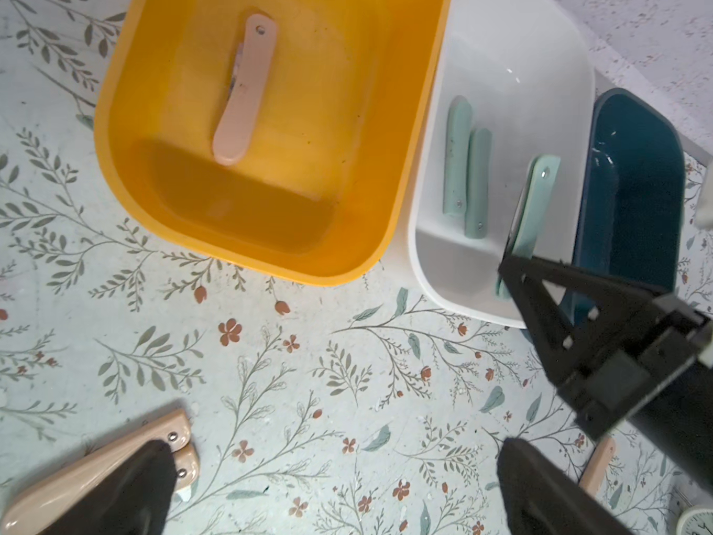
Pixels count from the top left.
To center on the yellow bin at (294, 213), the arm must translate left.
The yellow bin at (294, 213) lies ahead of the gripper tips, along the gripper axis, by 183 millimeters.
